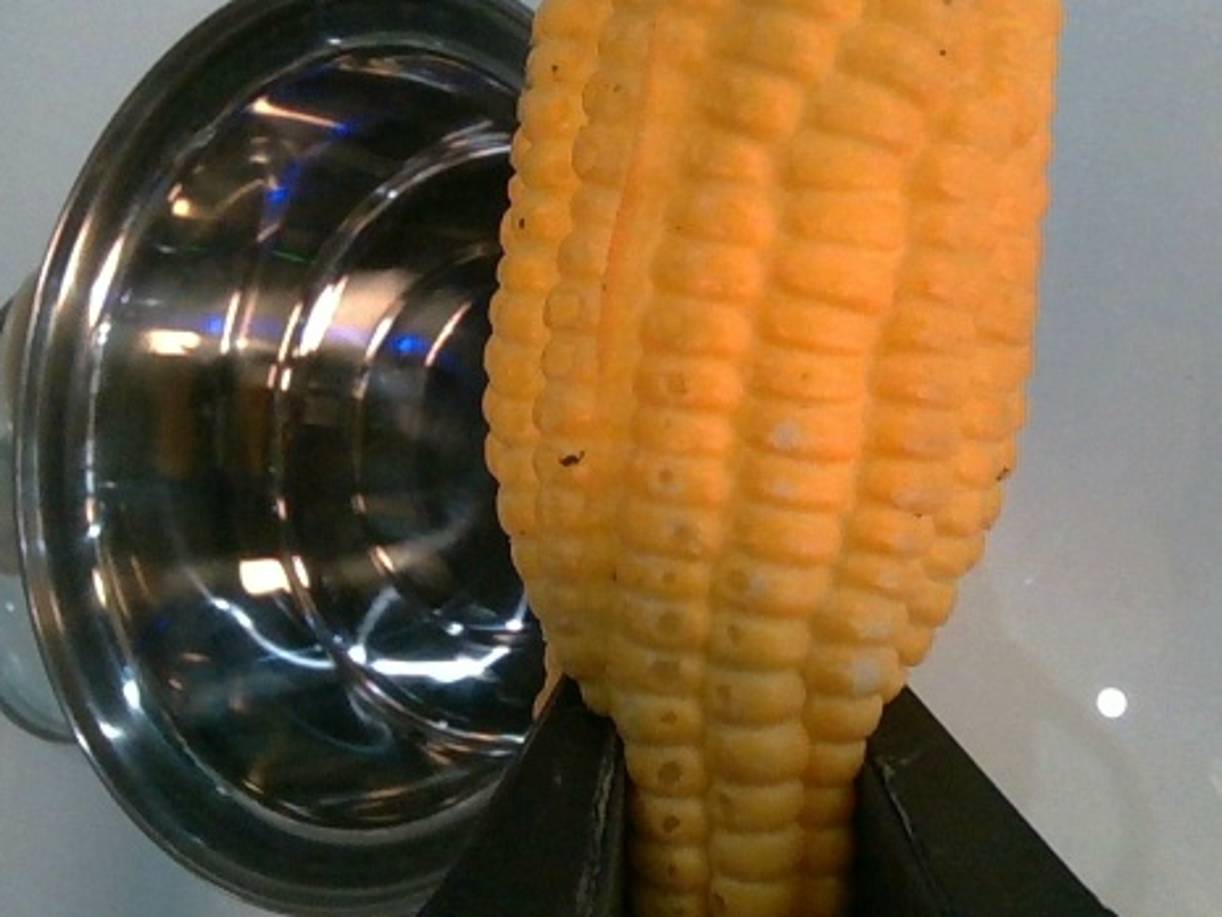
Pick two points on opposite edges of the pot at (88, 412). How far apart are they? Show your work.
True size ≈ 23.8 cm
Edges: (228, 5), (243, 899)
Apparent size = √((243 − 228)² + (899 − 5)²) = 894 px
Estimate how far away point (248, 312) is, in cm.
36.3
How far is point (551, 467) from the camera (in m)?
0.082
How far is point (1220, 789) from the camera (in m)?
0.276
